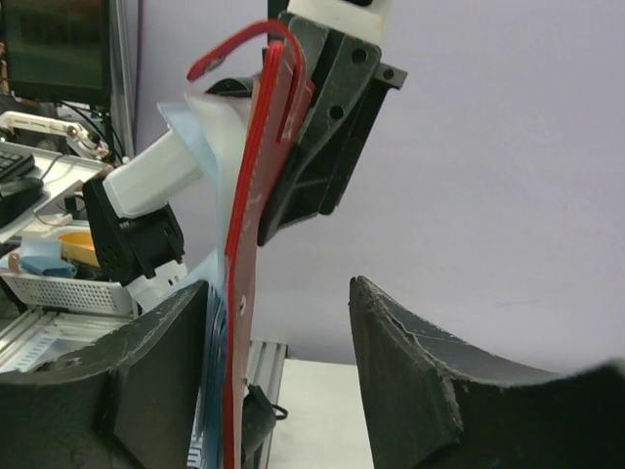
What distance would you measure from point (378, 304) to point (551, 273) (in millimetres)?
772

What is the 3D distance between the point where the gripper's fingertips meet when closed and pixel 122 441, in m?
0.086

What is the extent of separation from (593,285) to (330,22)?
2.498ft

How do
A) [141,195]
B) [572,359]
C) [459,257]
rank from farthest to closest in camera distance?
1. [572,359]
2. [459,257]
3. [141,195]

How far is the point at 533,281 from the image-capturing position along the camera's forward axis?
2.560 feet

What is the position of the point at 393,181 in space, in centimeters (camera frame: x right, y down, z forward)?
(13.5, -9.0, 72.7)

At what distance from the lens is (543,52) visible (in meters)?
0.637

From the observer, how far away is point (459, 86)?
66.3 cm

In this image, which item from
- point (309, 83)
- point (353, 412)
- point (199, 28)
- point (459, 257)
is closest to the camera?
point (309, 83)

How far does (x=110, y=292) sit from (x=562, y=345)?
2.950ft

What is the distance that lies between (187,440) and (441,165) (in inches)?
26.39

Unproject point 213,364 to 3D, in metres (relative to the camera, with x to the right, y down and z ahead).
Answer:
(-0.033, 0.043, 0.136)

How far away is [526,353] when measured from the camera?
0.837 m

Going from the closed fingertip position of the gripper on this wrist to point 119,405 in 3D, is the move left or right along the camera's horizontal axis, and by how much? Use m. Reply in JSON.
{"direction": "left", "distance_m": 0.019}

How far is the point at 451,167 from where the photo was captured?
712mm

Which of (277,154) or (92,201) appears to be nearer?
(277,154)

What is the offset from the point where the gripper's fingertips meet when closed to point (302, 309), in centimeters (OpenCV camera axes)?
(-1.0, 13.1, 68.8)

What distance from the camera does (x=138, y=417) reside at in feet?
0.243

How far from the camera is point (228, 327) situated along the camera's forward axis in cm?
13.6

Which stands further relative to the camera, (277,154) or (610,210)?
(610,210)

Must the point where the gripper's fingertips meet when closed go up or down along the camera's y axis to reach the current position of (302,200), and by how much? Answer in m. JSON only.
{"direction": "up", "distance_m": 0.037}

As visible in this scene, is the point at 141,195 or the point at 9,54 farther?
the point at 9,54

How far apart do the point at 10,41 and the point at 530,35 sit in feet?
2.654

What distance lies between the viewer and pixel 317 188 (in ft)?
0.825

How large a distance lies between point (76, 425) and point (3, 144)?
29.97 inches

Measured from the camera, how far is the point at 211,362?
135 mm

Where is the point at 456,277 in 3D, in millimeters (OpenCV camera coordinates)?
(261, 79, 788)
